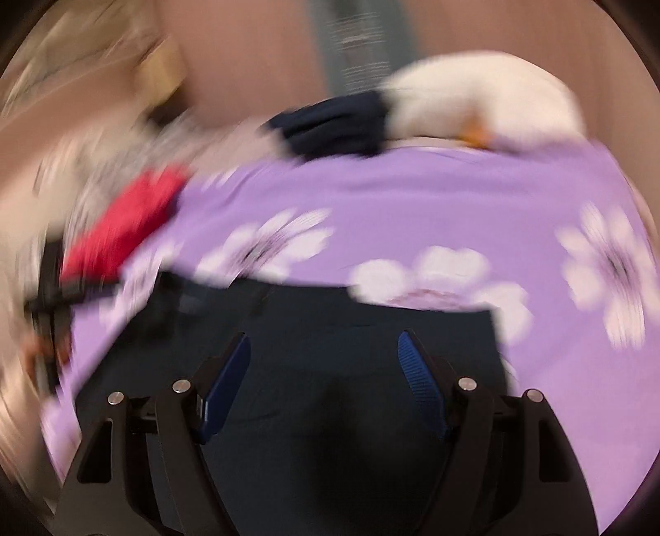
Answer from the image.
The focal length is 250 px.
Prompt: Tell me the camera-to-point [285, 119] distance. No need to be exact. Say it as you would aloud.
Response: fifty-two centimetres

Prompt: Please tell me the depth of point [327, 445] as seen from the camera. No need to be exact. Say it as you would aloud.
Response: sixteen centimetres

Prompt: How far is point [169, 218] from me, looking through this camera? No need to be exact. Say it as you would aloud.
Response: seventy centimetres

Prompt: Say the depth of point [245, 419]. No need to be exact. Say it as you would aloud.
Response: nineteen centimetres

